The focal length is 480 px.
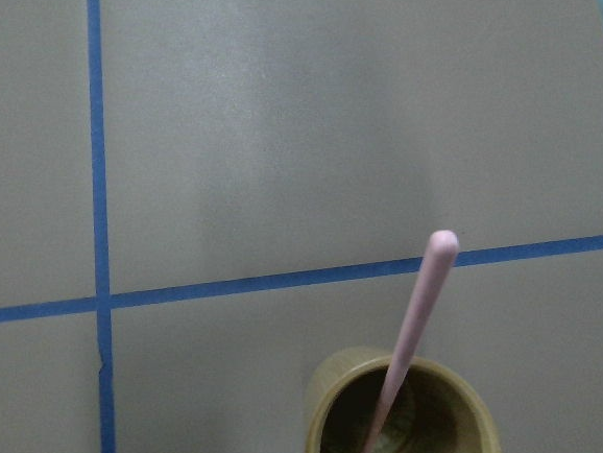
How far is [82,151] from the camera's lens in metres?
0.360

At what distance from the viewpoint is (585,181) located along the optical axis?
0.361 metres

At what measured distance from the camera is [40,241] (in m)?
0.348

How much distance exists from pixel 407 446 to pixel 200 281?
17.4cm

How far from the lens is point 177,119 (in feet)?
1.198

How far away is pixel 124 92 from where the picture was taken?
0.369m

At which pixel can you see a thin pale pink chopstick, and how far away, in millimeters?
[410, 342], 203 millimeters

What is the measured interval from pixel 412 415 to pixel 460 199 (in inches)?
6.12

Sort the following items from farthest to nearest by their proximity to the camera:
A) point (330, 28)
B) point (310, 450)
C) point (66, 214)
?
point (330, 28)
point (66, 214)
point (310, 450)

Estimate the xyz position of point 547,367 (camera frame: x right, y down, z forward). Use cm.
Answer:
(17.0, 9.8, 33.7)

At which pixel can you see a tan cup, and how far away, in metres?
(408,423), 0.306 metres

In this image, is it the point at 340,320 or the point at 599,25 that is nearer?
the point at 340,320

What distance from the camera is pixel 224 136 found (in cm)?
36.3

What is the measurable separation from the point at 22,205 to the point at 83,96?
0.094m

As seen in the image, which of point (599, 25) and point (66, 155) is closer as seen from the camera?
point (66, 155)

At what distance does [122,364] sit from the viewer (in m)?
0.334

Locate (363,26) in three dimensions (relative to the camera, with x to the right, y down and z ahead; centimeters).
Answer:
(4.9, -15.8, 38.1)

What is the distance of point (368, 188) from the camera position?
0.358 m

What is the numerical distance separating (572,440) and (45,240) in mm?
394
